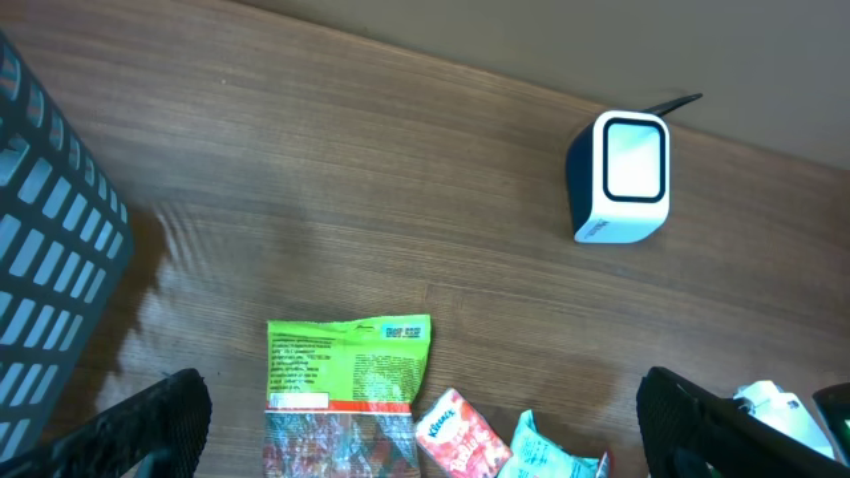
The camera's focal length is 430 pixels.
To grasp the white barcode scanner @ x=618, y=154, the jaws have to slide right.
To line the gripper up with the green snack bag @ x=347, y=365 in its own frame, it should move 7 centimeters left and 18 centimeters down.
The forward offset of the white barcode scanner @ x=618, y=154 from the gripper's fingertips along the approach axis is 35 centimeters.
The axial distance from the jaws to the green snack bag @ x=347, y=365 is 21 centimeters.
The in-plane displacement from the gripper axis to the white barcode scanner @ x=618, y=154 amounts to 19 centimeters right and 4 centimeters down.
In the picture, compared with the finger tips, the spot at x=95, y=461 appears lower.
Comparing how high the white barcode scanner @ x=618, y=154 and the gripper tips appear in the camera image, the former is higher.
